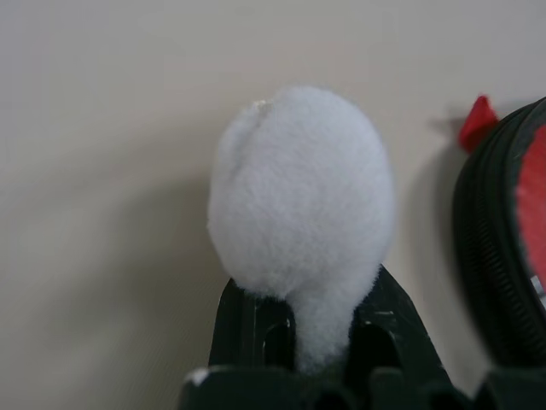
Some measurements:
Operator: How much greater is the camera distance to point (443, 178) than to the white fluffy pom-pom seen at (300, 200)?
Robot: Roughly 85 mm
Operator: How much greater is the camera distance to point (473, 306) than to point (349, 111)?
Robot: Roughly 48 mm
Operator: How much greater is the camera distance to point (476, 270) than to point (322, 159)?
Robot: Roughly 53 mm
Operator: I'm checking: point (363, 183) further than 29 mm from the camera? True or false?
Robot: True
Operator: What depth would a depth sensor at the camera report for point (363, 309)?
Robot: Roughly 63 mm
